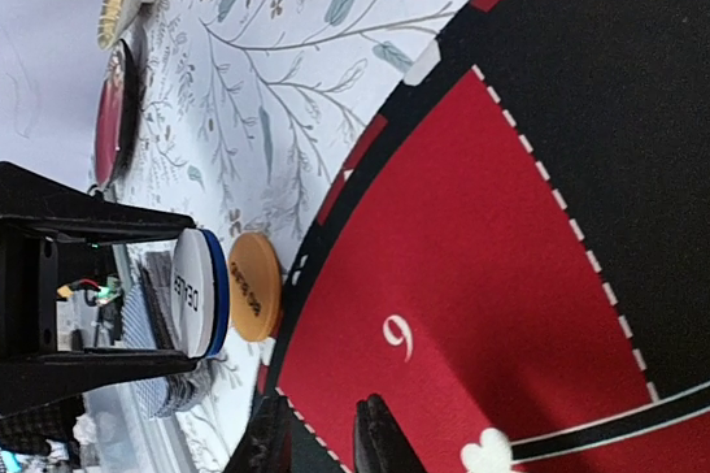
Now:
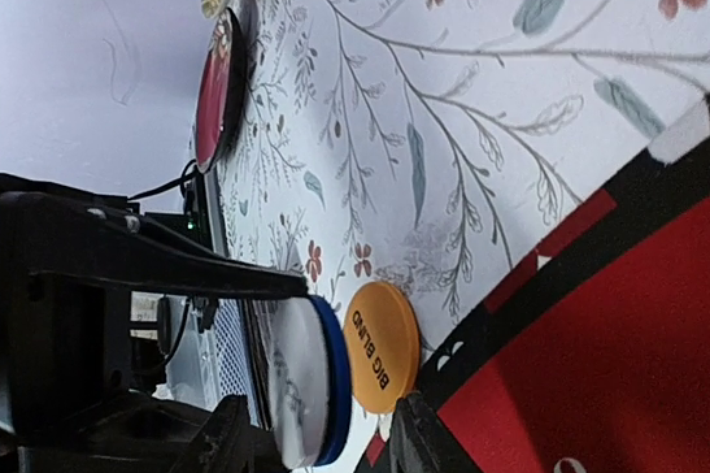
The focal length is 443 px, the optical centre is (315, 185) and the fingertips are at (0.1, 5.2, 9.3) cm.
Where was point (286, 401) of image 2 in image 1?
[186, 306]
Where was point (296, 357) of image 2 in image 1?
[191, 270]
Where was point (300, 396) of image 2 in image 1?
[195, 291]
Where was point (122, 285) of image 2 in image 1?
[66, 221]
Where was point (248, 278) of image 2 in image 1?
[154, 216]
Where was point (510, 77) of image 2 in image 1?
[323, 56]
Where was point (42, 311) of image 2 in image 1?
out of view
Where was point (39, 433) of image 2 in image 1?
out of view
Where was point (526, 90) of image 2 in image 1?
[333, 63]
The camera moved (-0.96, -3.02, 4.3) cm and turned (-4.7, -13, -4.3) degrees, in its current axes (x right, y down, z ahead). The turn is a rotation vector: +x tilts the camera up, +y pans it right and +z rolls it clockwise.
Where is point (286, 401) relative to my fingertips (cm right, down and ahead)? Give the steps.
In image 1: (186, 306)
Lens distortion: too large to triangulate
Estimated depth ≈ 10.3 cm
Right of the camera ≈ -0.7 cm
Down from the camera ≈ 5.5 cm
Offset = (right, down, depth) - fingertips = (-0.7, 5.5, 10.3) - (0.1, 5.2, 9.3) = (-0.8, 0.3, 1.0) cm
Would the fingertips close on that exact spot? maybe
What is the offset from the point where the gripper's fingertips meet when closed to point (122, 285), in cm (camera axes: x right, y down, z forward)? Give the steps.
In image 1: (66, 221)
Lens distortion: significant, but it mostly cancels in the depth
Without the rotation = (66, 221) rotated by (4.7, 13, 4.3) degrees = (185, 169)
Disparity in y = 169 - 285 = -116 px
Pixels from centre = 169 - 185 = -16 px
Depth = (focal length × move down - pixels from centre × move ahead) / disparity = (443 × (-3.02) - (-16) × 4.3) / (-116) = (-1337.86 - (-68.8)) / (-116) = -1269.06 / (-116) = 10.9 cm
Right of the camera ≈ -5.2 cm
Down from the camera ≈ 2.7 cm
Offset = (right, down, depth) - fingertips = (-5.2, 2.7, 10.9) - (0.1, 5.2, 9.3) = (-5.3, -2.5, 1.6) cm
Would the fingertips close on that exact spot? no
